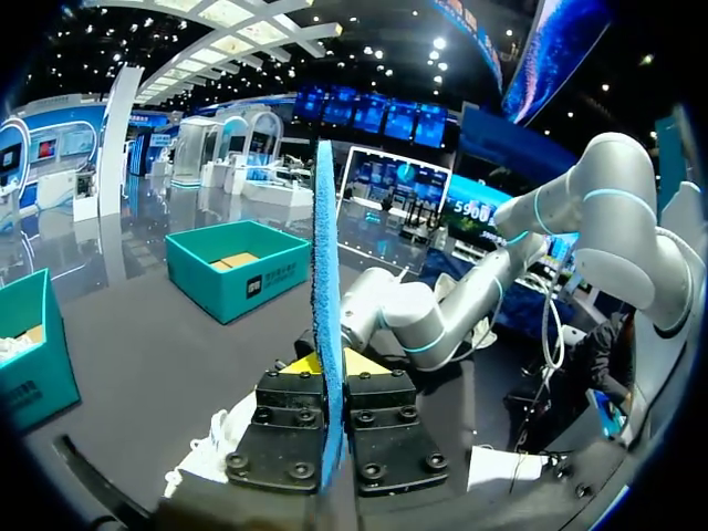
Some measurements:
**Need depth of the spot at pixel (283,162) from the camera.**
Depth: 5.43 m.

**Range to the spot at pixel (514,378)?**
Depth: 1.50 m.

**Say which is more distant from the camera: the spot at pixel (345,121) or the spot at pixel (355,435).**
The spot at pixel (345,121) lies farther out.

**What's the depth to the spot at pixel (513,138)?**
1.55 m from the camera.

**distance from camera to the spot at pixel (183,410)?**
About 0.26 m.

